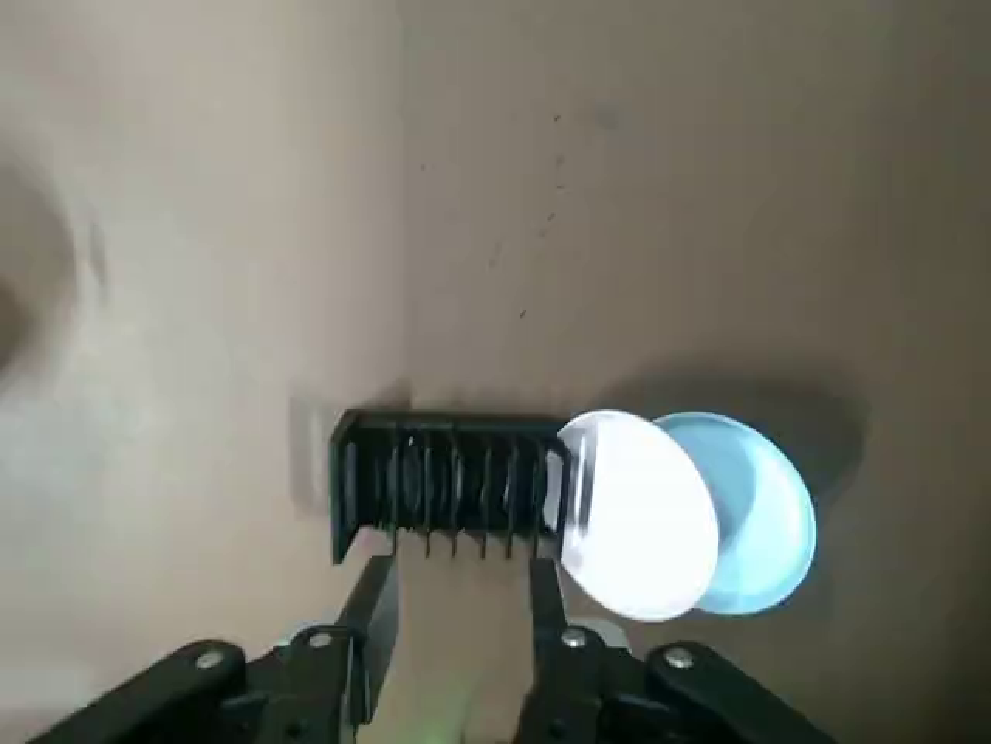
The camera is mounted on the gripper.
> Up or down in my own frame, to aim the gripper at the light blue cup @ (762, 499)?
You'd move down.
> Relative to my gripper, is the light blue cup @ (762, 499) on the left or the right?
I'm going with right.
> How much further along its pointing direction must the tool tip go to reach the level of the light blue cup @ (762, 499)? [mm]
Close to 357 mm.
